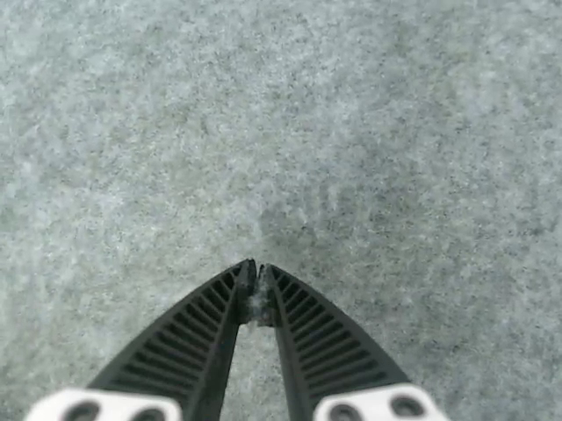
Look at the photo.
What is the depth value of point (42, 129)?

7.5 inches

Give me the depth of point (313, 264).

6.3 inches

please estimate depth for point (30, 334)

6.7 inches

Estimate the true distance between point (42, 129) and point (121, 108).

1.6 inches

